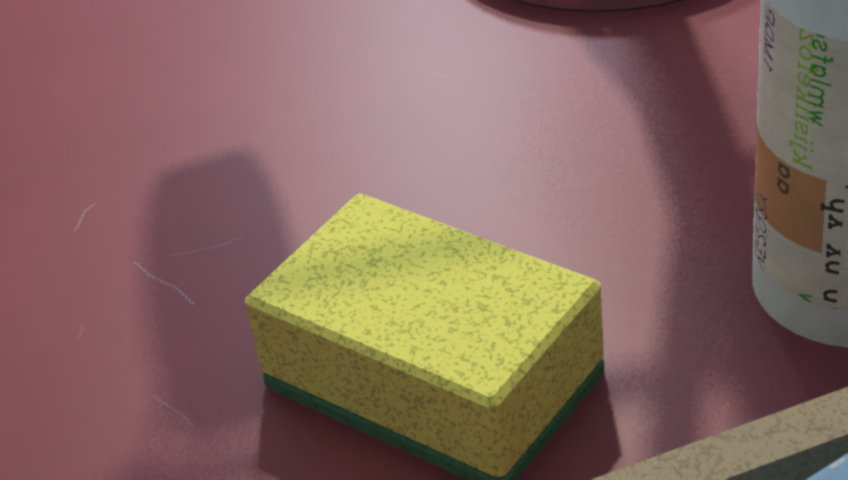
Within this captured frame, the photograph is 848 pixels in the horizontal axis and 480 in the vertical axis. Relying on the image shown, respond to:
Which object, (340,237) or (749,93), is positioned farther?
(749,93)

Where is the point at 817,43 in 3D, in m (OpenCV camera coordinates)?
(0.103, -0.051, 0.433)

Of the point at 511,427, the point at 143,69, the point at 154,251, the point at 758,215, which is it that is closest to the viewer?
the point at 511,427

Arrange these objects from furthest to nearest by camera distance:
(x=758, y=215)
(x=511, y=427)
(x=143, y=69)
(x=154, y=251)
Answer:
(x=143, y=69) → (x=154, y=251) → (x=758, y=215) → (x=511, y=427)

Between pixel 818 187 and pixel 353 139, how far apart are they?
0.196 meters

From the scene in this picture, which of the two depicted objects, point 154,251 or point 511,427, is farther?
point 154,251

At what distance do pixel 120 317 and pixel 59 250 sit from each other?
1.79 inches

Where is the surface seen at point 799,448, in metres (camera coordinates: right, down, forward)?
(0.070, 0.039, 0.309)

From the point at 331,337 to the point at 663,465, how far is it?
175 millimetres

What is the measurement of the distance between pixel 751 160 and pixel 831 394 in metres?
0.258

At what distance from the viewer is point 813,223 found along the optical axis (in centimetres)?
47.1

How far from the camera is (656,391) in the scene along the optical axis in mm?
489

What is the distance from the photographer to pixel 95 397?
512mm

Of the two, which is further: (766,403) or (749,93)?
(749,93)

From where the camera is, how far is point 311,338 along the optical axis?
0.474 m

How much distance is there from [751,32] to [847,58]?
0.655 feet

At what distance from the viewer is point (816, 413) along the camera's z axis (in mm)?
315

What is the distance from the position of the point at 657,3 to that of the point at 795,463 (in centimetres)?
35.9

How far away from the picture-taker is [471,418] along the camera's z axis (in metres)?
0.450

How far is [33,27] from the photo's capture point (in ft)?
2.245

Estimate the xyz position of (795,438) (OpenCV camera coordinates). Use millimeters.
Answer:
(70, 37, 311)

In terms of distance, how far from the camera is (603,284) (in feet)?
1.731

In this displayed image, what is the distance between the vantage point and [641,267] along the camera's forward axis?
532 millimetres
